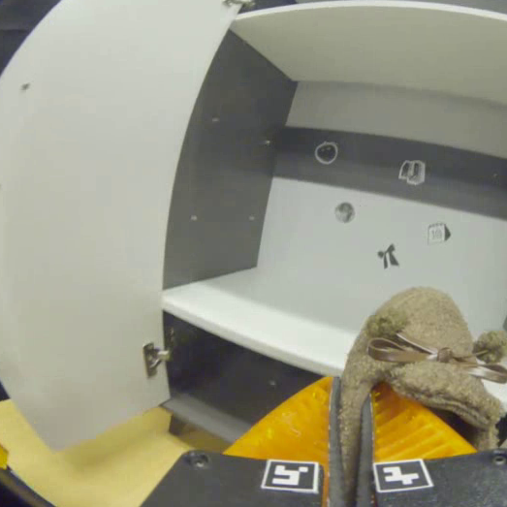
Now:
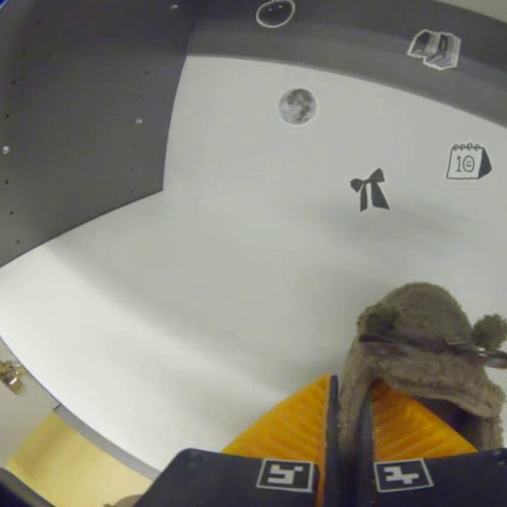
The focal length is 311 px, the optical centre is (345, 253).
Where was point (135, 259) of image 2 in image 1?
[257, 293]
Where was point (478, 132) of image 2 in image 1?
[441, 215]
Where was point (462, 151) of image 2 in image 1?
[434, 227]
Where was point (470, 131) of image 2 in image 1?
[437, 216]
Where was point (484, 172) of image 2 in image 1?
[447, 237]
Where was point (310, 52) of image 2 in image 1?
[348, 181]
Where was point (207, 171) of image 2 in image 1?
[289, 251]
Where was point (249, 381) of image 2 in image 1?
[339, 335]
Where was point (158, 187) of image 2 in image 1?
[256, 263]
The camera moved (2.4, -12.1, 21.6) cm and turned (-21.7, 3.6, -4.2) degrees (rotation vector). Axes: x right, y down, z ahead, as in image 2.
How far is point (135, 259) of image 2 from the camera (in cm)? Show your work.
Same point in image 1: (257, 293)
Lens distortion: too large to triangulate
Depth by eye ≈ 23.5 cm
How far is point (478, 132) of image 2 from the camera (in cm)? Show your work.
Same point in image 1: (441, 215)
Lens distortion: too large to triangulate
Depth by eye ≈ 23.8 cm
